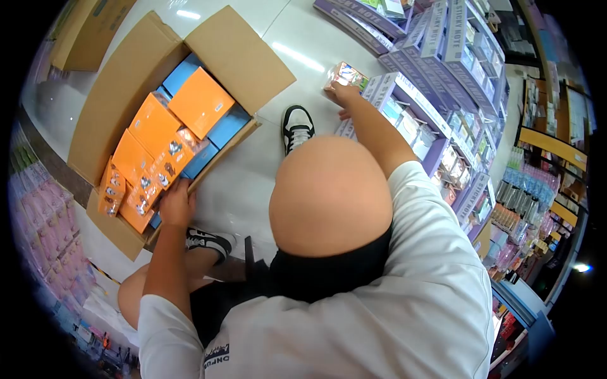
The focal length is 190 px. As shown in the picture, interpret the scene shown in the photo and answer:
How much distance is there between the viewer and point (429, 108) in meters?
0.504

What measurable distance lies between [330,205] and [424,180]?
0.584 feet

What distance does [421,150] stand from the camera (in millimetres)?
617

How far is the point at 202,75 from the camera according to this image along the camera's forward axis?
0.327 m

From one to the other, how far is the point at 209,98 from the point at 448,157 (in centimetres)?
80.0

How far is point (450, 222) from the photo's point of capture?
18.4 cm

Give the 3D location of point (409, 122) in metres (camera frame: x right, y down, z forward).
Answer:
(0.351, -0.192, 0.572)

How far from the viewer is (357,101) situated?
417 mm

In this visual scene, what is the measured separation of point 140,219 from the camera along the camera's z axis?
0.394 m

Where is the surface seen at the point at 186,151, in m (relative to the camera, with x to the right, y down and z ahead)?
(-0.230, -0.054, 0.321)

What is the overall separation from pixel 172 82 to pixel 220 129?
0.625 feet

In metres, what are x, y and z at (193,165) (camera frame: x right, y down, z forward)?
(-0.293, -0.036, 0.448)

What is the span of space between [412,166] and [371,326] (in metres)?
0.237

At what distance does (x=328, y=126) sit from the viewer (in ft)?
2.302

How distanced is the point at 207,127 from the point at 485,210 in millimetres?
1235

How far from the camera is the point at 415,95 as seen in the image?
0.479m

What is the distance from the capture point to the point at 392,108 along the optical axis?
1.811 feet

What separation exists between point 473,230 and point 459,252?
3.403 ft
